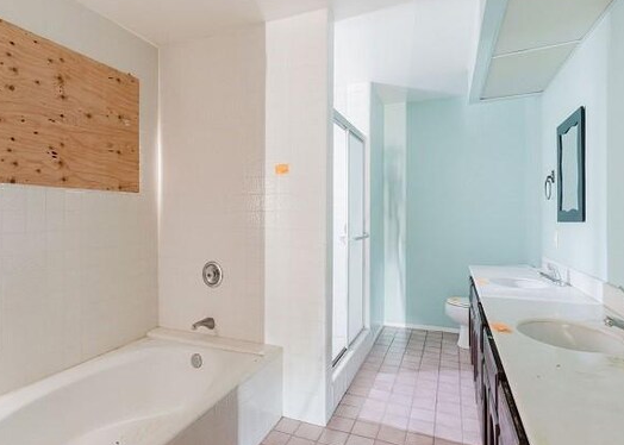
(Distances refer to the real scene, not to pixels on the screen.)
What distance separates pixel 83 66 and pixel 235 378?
1930 mm

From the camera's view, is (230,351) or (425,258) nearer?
(230,351)

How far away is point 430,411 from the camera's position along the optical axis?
2418 millimetres

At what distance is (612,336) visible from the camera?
57.5 inches

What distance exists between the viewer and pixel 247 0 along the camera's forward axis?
6.88 ft

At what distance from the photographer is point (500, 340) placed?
4.47 ft

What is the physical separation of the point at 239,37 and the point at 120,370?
7.15 feet

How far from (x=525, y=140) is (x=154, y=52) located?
3.35 m

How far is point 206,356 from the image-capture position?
2.23 m

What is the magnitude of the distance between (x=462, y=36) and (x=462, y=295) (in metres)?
2.51

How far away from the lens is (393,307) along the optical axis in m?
4.26

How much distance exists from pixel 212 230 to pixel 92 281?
0.78m

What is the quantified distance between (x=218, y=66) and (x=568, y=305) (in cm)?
242

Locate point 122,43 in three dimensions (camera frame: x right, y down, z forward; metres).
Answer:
(-1.22, -1.15, 2.34)

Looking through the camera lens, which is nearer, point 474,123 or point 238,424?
point 238,424

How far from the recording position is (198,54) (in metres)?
2.53

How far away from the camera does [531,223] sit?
11.6 feet

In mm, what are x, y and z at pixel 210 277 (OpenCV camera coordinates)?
(-697, 378, 2511)

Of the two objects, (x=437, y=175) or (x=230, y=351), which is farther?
(x=437, y=175)

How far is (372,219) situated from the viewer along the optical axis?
3.69 metres

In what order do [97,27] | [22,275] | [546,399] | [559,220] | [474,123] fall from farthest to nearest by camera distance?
1. [474,123]
2. [559,220]
3. [97,27]
4. [22,275]
5. [546,399]

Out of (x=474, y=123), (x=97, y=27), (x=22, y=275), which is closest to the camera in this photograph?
(x=22, y=275)

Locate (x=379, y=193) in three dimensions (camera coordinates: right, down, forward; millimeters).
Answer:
(699, -306, 4023)
